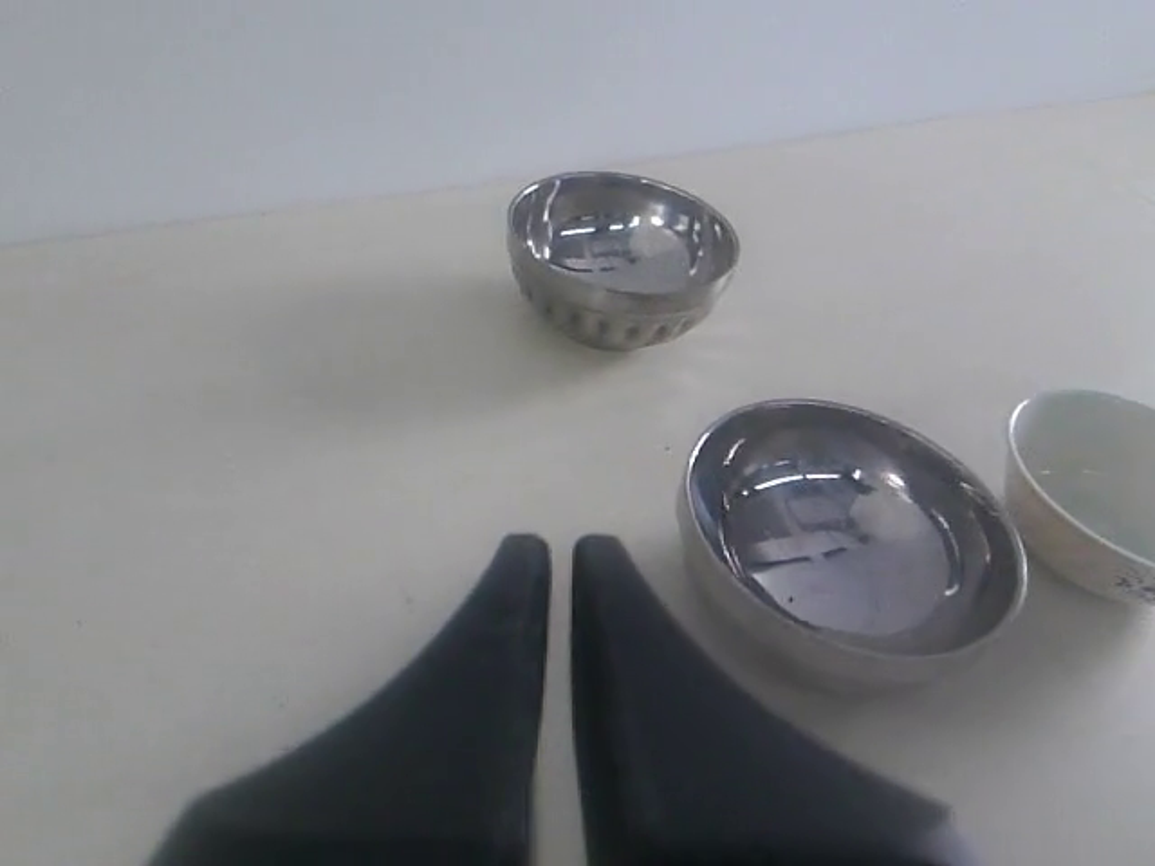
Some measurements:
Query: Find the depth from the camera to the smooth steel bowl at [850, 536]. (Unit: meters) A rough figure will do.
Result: Looks like 0.42 meters.
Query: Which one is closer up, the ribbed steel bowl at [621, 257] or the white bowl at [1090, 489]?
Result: The white bowl is the nearer one.
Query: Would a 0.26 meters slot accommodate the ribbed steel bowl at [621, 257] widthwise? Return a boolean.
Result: True
